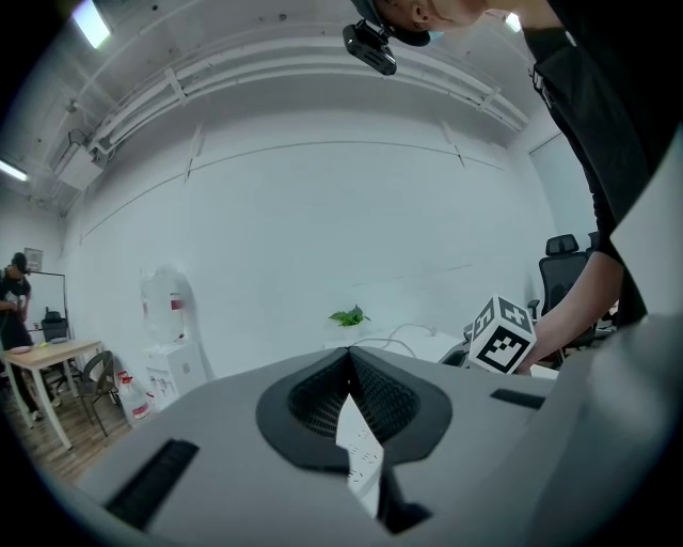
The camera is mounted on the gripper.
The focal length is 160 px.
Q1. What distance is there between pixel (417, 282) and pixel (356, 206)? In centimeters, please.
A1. 66 cm

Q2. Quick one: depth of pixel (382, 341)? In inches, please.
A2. 31 in

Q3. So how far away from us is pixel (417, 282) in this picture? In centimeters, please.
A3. 105 cm

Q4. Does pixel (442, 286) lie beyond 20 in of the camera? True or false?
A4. true

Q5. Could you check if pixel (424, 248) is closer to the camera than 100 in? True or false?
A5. true

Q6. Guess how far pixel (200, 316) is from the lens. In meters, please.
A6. 0.84 m

